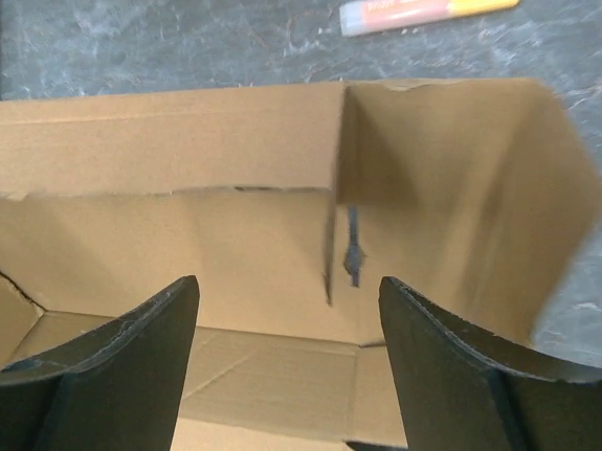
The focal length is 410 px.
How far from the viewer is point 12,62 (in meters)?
0.359

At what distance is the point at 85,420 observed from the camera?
0.068m

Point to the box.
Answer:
(222,260)

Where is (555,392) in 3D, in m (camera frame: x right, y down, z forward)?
(0.032, 0.021, 0.051)

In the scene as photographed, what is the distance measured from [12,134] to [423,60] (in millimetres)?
248

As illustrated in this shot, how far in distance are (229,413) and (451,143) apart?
0.213 m

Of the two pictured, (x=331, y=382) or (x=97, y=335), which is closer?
(x=97, y=335)

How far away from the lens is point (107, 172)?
0.465 feet

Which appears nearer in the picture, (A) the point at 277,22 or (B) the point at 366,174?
(B) the point at 366,174

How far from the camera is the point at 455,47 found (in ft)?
0.920

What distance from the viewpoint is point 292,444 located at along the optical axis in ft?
0.800

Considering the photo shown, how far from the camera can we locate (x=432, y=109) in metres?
0.132

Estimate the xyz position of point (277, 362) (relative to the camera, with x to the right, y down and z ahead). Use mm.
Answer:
(-15, 89, 265)

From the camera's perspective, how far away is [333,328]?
9.96 inches

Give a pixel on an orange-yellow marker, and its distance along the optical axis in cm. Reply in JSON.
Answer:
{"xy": [431, 3], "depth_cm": 27.4}

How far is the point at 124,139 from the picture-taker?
0.148 metres

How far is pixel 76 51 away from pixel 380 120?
32.2 centimetres

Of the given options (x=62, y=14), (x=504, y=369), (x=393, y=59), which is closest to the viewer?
(x=504, y=369)

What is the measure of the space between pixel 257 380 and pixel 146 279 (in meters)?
0.096
